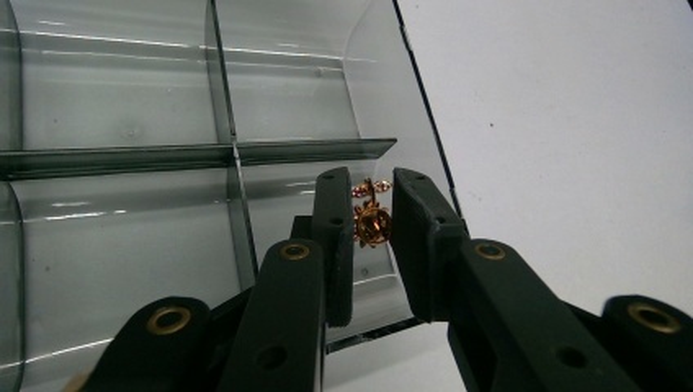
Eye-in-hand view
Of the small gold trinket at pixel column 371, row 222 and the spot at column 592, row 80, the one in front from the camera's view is the small gold trinket at pixel column 371, row 222.
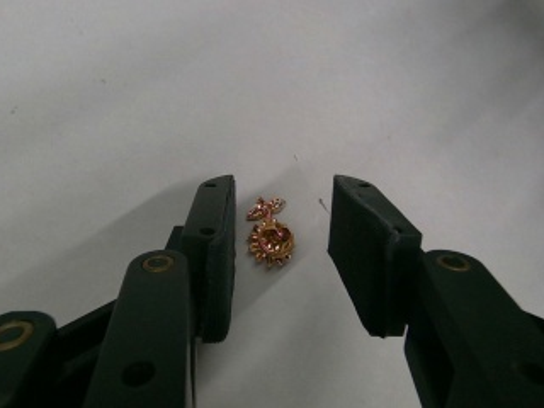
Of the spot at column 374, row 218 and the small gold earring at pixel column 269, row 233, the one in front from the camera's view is the spot at column 374, row 218.
